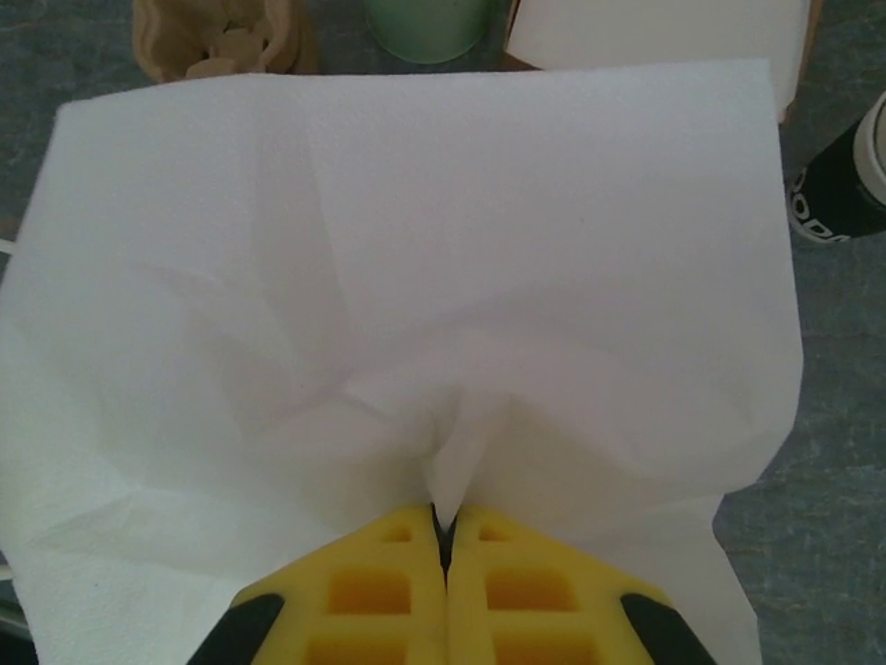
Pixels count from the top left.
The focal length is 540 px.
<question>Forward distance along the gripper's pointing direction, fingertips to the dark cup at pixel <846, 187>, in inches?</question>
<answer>11.0 in</answer>
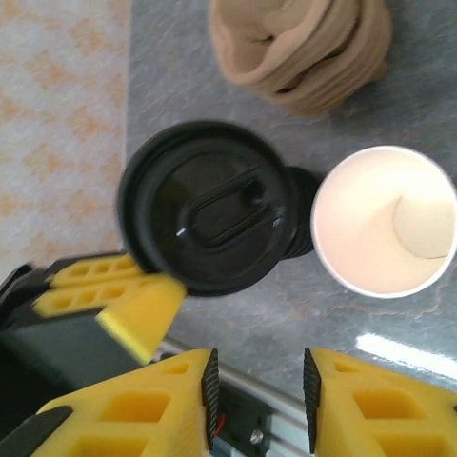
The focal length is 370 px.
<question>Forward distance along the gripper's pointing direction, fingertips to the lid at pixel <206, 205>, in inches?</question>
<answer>3.6 in</answer>
